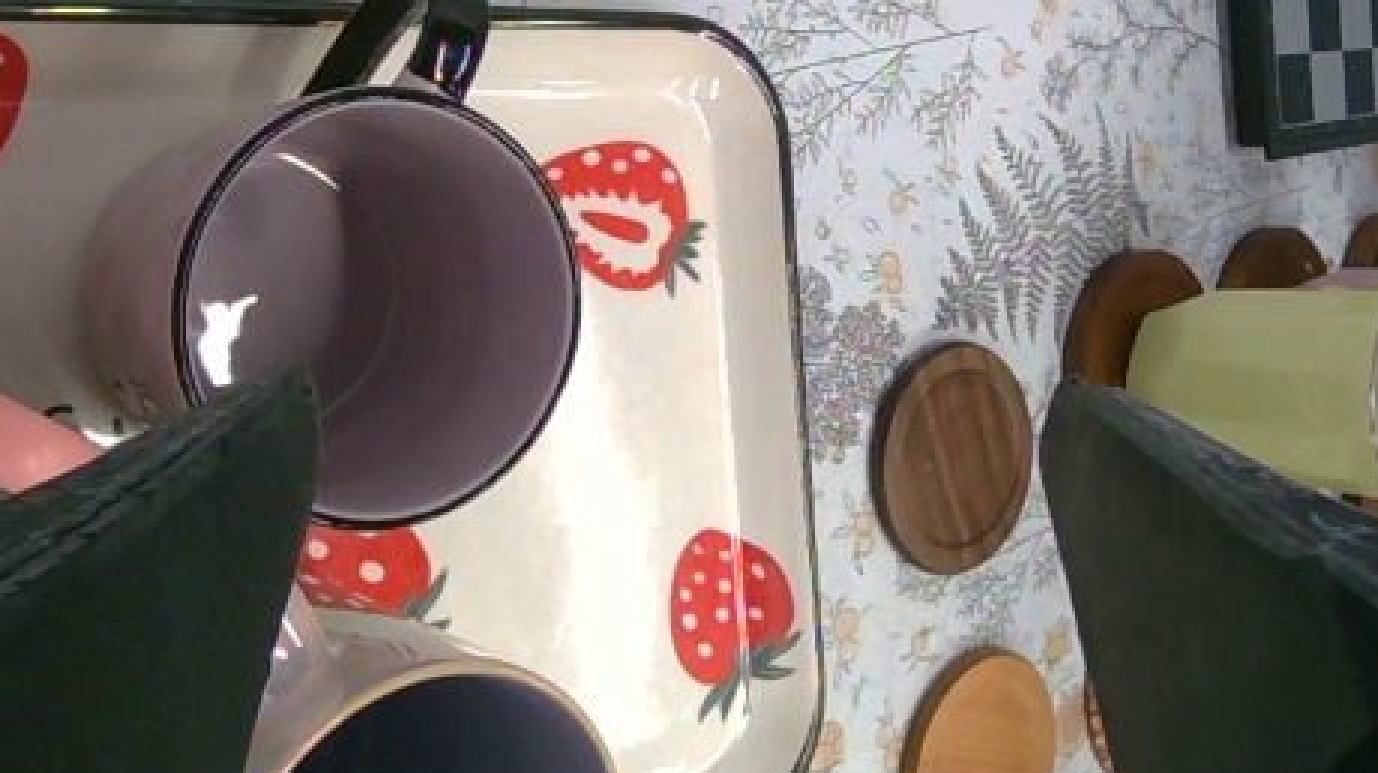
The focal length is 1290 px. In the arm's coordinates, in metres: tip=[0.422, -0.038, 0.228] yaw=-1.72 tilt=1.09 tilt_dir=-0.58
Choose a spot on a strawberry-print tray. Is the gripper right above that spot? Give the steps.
Strawberry-print tray: at (618, 570)
Where the gripper would land: (142, 371)
Offset right in the picture: about 0.144 m
Offset up in the picture: about -0.064 m
Picture right, in the arm's axes = (cos(yaw), sin(yaw)) = (cos(-1.72), sin(-1.72)) = (-0.149, -0.989)
Picture up, in the arm's axes = (-sin(yaw), cos(yaw)) = (0.989, -0.149)
Move = offset right * picture right + offset up * picture up = 0.144 * (-0.149, -0.989) + (-0.064) * (0.989, -0.149) = (-0.085, -0.133) m
Goal = tip + move = (0.422, -0.038) + (-0.085, -0.133) = (0.337, -0.171) m
Length of the move = sqrt((-0.085)^2 + (-0.133)^2) = 0.158 m
Lined up (within 0.02 m)? 0.158 >= 0.02, so no
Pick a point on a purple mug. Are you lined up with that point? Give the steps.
Purple mug: at (337, 241)
Where the gripper would land: (142, 371)
Offset right in the picture: about 0.046 m
Offset up in the picture: about 0.033 m
Picture right, in the arm's axes = (cos(yaw), sin(yaw)) = (cos(-1.72), sin(-1.72)) = (-0.149, -0.989)
Picture up, in the arm's axes = (-sin(yaw), cos(yaw)) = (0.989, -0.149)
Move = offset right * picture right + offset up * picture up = 0.046 * (-0.149, -0.989) + 0.033 * (0.989, -0.149) = (0.026, -0.050) m
Goal = tip + move = (0.422, -0.038) + (0.026, -0.050) = (0.448, -0.088) m
Length of the move = sqrt(0.026^2 + (-0.050)^2) = 0.056 m
Lined up (within 0.02 m)? 0.056 >= 0.02, so no
